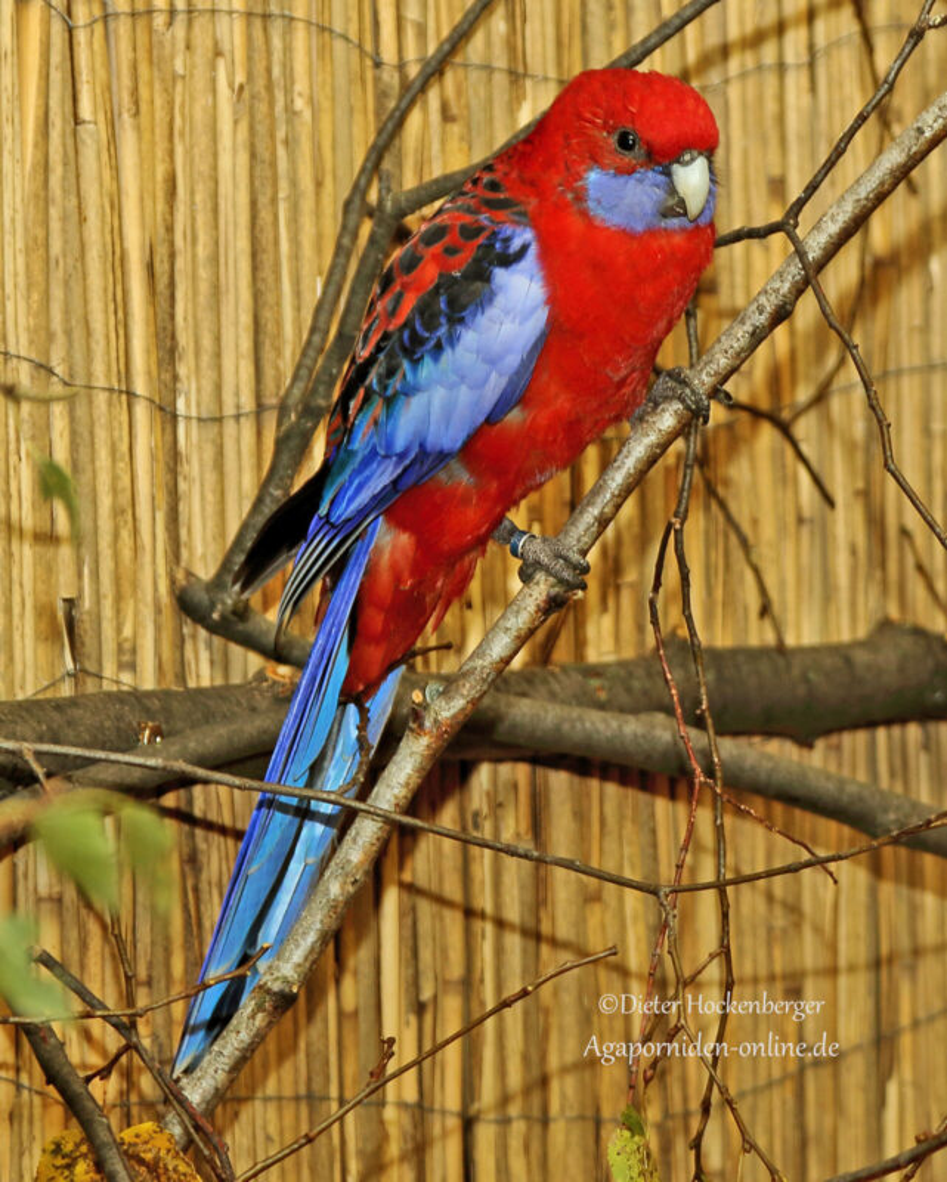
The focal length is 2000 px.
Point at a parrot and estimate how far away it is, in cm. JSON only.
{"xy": [461, 438], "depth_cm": 62.3}
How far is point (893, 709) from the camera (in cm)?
79.5
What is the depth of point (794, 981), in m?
0.78
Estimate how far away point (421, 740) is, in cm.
52.9
